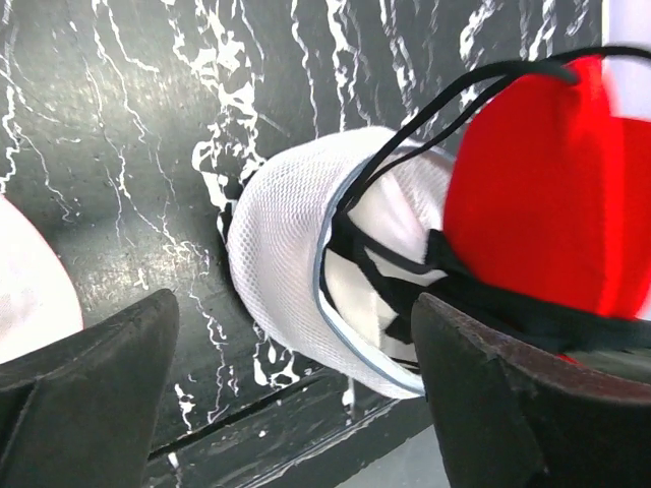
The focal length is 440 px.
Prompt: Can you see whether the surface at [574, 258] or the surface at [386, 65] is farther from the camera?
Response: the surface at [386, 65]

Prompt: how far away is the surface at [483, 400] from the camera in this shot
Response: approximately 95 mm

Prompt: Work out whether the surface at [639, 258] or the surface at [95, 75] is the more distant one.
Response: the surface at [95, 75]

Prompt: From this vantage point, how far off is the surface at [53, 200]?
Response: approximately 265 mm

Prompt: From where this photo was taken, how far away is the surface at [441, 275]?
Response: approximately 199 mm

